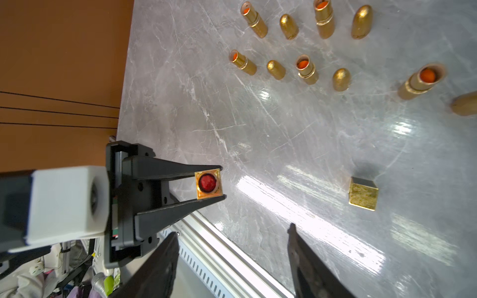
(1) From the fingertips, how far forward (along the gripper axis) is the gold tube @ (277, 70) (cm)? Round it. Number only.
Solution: 20
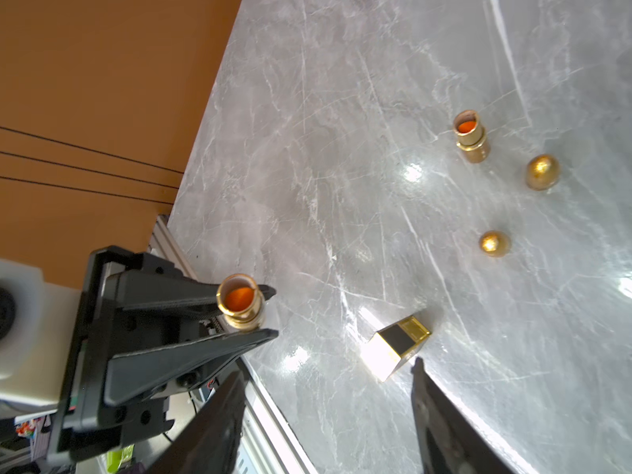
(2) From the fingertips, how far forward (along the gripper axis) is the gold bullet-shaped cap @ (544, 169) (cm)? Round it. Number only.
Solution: 11
